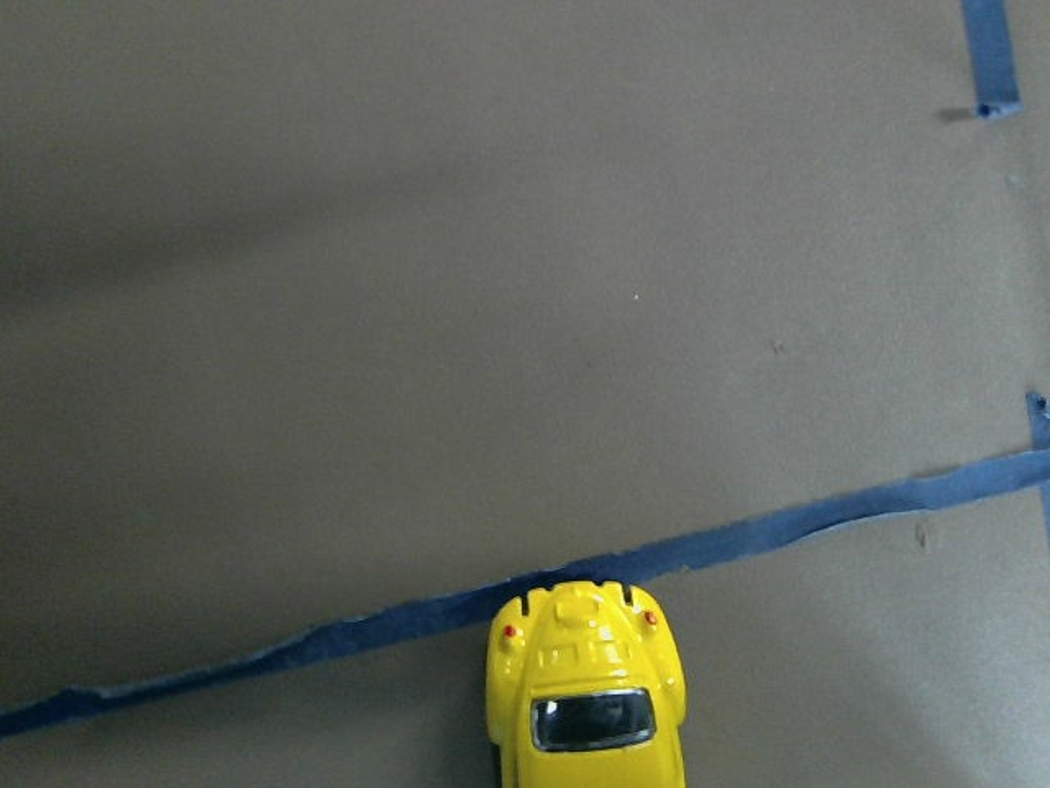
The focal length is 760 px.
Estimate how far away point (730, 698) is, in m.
0.199
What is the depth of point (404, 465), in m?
0.188
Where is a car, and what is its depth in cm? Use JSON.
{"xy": [584, 682], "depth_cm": 16.3}
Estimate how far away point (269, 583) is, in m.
0.190
